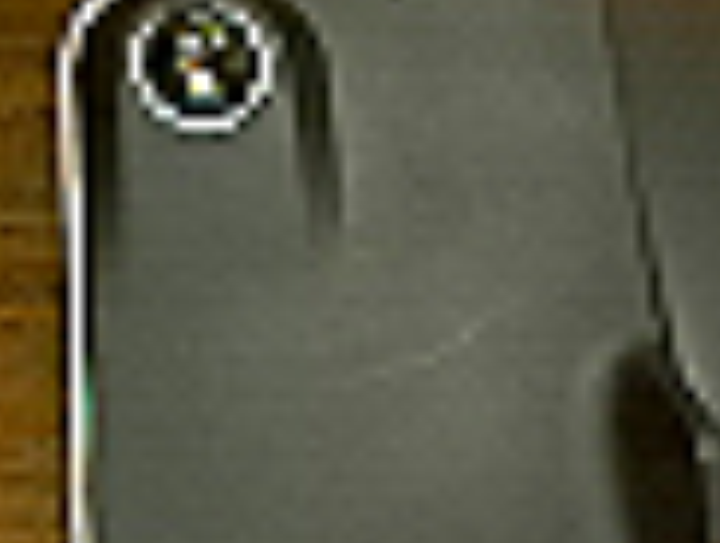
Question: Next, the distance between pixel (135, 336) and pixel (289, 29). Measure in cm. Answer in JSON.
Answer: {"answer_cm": 14.5}

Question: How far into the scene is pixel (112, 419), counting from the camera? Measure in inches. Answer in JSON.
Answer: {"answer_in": 16.3}

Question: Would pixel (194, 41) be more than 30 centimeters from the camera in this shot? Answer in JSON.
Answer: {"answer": true}

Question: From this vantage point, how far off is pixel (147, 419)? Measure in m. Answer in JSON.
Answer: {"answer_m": 0.416}

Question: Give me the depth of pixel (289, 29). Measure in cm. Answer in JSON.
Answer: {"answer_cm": 47.2}

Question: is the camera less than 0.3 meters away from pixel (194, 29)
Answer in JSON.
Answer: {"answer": false}

